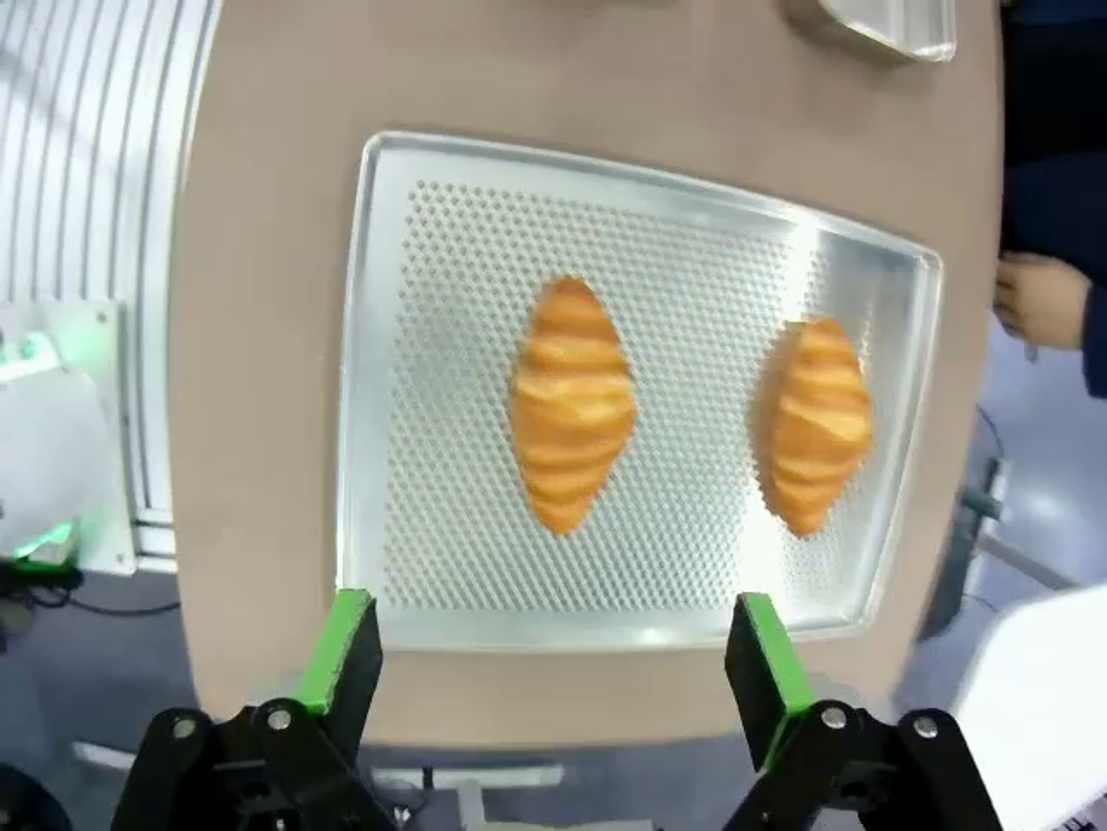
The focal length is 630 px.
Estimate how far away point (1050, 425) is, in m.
1.630
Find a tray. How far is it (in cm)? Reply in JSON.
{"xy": [697, 267], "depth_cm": 37.5}
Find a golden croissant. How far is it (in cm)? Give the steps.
Location: (575, 414)
Edge pixels: (573, 277), (573, 528)
Apparent span = 528 - 277 = 251 px
True span ≈ 14.4 cm
Distance from the camera = focal length · true span / apparent span = 630 · 14.4 / 251 = 36.1 cm
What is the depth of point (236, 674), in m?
0.378
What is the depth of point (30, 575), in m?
0.408
